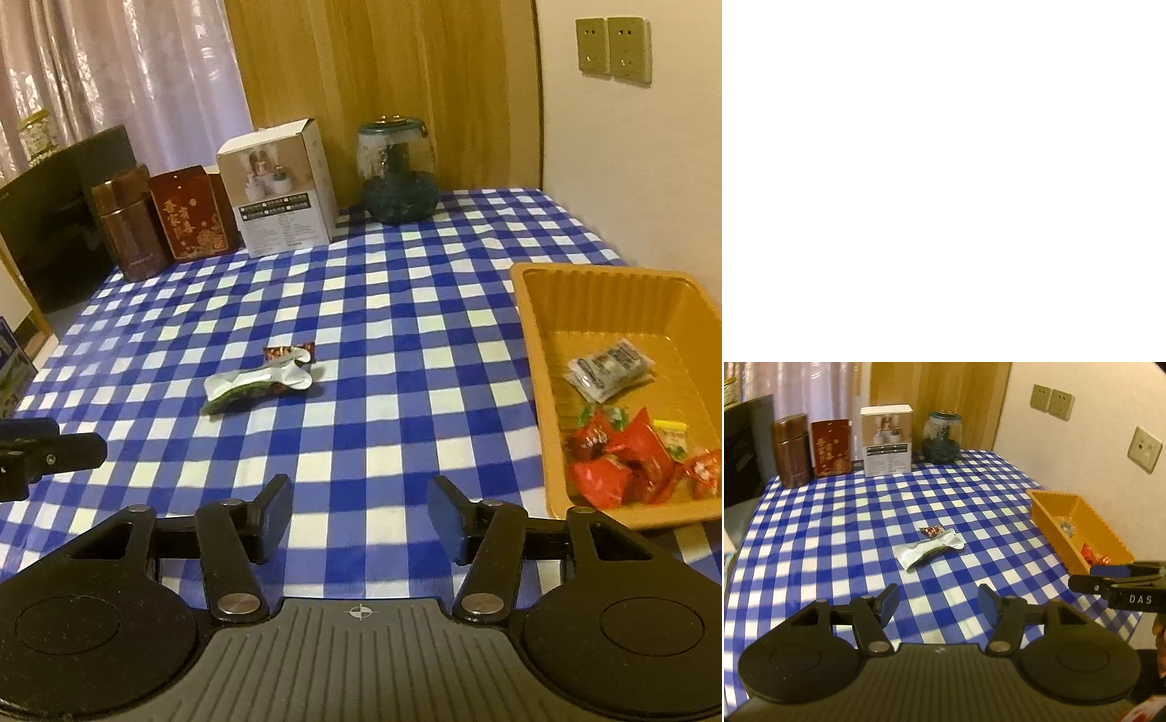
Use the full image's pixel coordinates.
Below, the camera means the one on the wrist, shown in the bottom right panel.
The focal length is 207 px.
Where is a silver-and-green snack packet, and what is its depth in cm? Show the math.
Location: (929, 550)
Edge pixels: (897, 559), (958, 536)
Size in the image = √((958 - 897)² + (559 - 536)²) = 65 px
True size ≈ 11.2 cm
Depth = focal length · true size / size in the image = 207 · 11.2 / 65 = 35.7 cm
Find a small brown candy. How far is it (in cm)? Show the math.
Location: (931, 530)
Edge pixels: (923, 533), (945, 530)
Size in the image = √((945 - 923)² + (533 - 530)²) = 22 px
True size ≈ 4.2 cm
Depth = focal length · true size / size in the image = 207 · 4.2 / 22 = 39.5 cm
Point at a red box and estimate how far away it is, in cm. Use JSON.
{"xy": [831, 447], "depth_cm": 46.5}
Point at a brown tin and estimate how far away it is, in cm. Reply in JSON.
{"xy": [791, 451], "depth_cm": 40.1}
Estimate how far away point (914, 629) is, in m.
0.26
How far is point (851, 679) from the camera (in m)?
0.04
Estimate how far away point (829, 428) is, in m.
0.42
